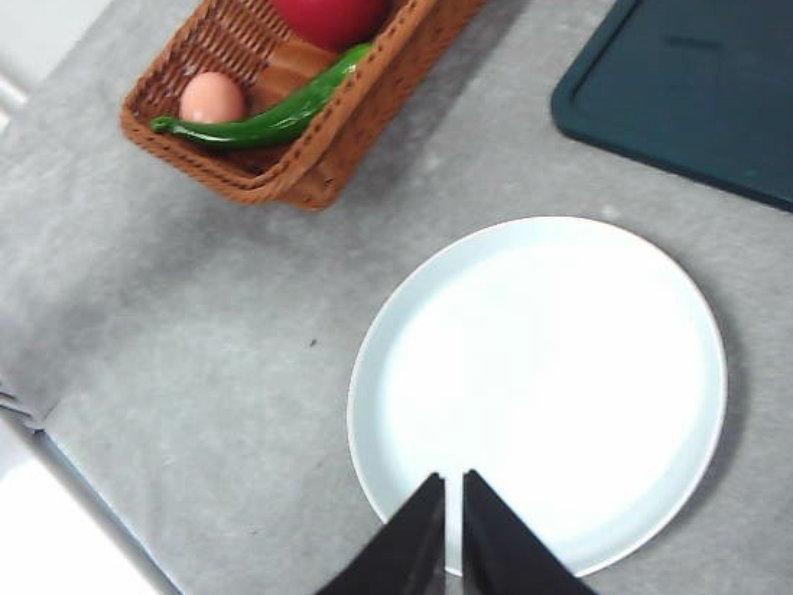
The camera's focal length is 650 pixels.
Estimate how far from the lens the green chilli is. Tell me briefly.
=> The green chilli is at a depth of 43.2 centimeters.
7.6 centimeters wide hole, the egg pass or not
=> Yes
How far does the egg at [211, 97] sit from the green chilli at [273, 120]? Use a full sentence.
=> Going straight from the green chilli to the egg covers 5.8 centimeters.
